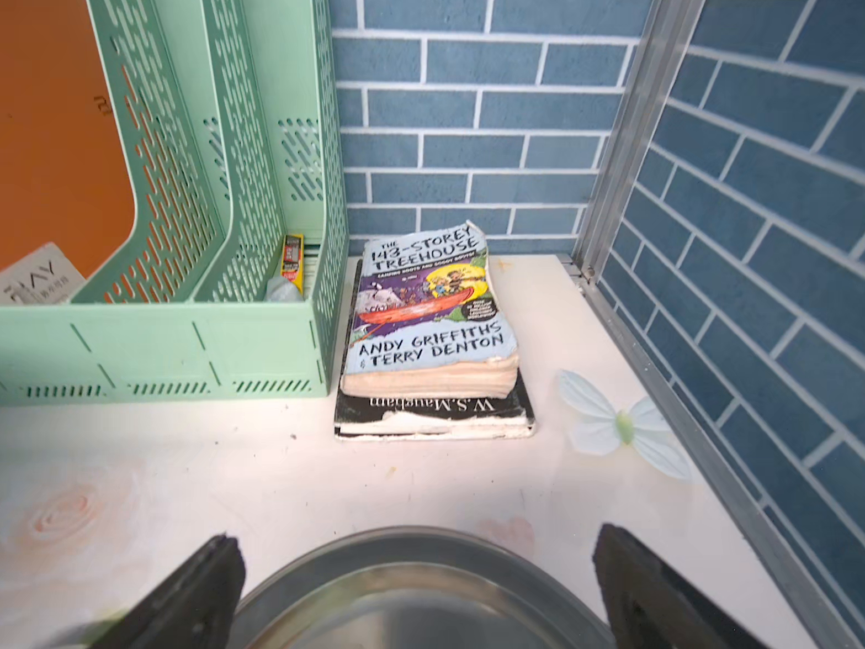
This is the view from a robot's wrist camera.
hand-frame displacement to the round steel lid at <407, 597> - left by 0.1 inches / down by 5.0 inches / forward by 2.4 inches
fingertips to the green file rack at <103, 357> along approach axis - 7.3 inches
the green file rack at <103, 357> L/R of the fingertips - left
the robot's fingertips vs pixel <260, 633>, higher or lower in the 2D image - higher
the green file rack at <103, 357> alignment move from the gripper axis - left by 9.4 inches / down by 2.2 inches
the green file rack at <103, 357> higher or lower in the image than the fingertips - higher
